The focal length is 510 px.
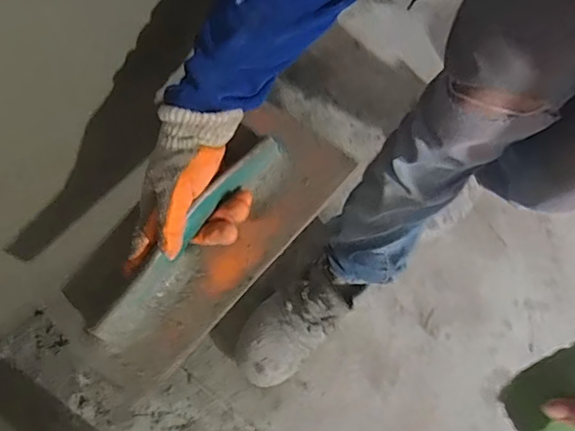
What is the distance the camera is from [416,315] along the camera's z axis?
3.012 feet

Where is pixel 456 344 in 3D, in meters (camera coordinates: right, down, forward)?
(0.279, 0.221, 0.916)

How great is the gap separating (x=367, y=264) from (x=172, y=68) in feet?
1.273

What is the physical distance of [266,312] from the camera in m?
0.800

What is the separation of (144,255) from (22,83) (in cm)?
20.6

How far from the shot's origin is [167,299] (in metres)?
0.495

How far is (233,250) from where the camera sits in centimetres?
51.4

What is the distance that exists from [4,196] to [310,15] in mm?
375

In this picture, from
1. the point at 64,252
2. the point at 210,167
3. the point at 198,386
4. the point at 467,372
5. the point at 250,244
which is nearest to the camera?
the point at 210,167

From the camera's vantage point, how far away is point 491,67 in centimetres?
50.9

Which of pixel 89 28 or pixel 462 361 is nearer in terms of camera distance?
pixel 89 28

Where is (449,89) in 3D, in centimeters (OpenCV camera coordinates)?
(15.3, -12.1, 53.5)

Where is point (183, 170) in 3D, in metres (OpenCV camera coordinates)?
(-0.092, -0.039, 0.440)

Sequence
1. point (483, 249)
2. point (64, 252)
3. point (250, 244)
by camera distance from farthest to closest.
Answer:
point (483, 249) > point (64, 252) > point (250, 244)

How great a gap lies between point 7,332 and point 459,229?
79.9 cm

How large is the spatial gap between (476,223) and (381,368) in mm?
337

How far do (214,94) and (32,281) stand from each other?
1.491 ft

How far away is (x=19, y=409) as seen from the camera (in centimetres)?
72.2

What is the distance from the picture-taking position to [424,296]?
942 millimetres

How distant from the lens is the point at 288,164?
538 millimetres

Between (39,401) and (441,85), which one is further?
(39,401)

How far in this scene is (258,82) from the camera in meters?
0.452

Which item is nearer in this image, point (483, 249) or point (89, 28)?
point (89, 28)
